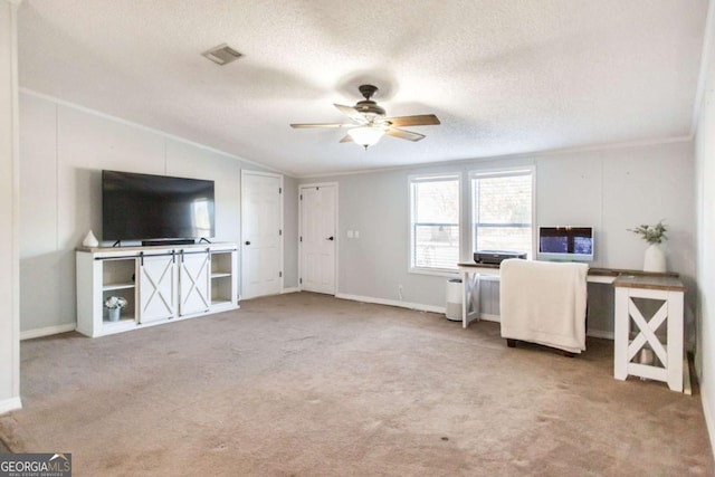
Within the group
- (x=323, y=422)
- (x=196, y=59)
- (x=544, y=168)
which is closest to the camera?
(x=323, y=422)

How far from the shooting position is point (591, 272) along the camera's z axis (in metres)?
4.09

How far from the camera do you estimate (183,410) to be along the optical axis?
2684 mm

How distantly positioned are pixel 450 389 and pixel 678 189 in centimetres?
334

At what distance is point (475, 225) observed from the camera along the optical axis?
17.8ft

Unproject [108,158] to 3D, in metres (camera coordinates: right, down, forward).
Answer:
(-3.24, -1.05, 5.00)

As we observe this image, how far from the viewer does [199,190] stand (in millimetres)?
5699

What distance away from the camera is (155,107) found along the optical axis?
14.8 ft

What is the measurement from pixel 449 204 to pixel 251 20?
12.7 ft

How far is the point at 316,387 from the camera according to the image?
10.1 feet

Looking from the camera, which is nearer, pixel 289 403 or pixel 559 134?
pixel 289 403

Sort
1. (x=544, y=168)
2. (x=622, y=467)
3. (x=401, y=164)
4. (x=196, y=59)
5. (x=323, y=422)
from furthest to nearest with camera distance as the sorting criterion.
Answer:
(x=401, y=164) → (x=544, y=168) → (x=196, y=59) → (x=323, y=422) → (x=622, y=467)

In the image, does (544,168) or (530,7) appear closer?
(530,7)

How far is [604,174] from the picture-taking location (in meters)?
4.46

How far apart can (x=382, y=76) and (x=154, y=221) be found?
12.1 feet

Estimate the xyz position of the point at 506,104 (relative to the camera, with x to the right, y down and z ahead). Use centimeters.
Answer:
(137, -123, 353)

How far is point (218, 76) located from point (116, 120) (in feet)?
7.97

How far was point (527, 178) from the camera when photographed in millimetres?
5023

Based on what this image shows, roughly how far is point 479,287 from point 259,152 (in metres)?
3.88

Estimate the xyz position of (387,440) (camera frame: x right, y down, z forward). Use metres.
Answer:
(0.18, 1.22, 2.31)

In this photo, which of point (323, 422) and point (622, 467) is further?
point (323, 422)

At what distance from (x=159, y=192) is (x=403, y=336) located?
3756mm

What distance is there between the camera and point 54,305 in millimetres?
4574
